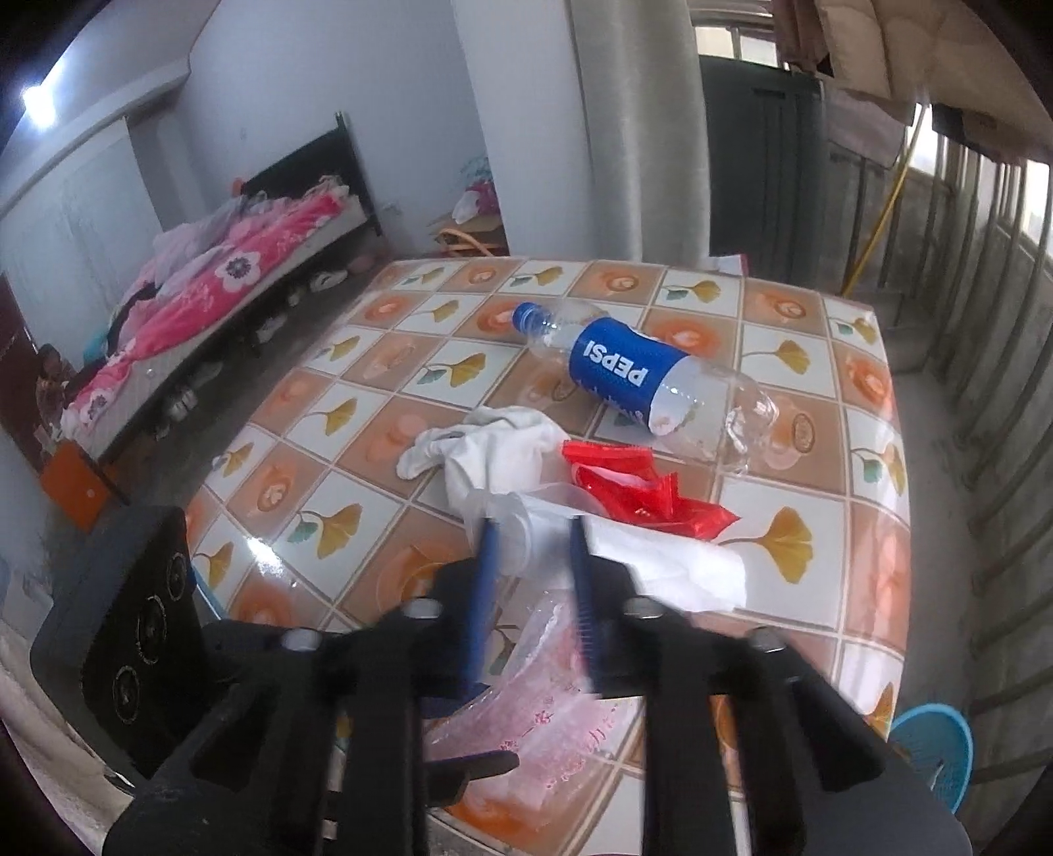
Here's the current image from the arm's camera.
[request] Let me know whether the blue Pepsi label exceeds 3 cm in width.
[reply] Yes.
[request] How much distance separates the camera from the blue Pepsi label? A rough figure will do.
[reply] 26 cm or so.
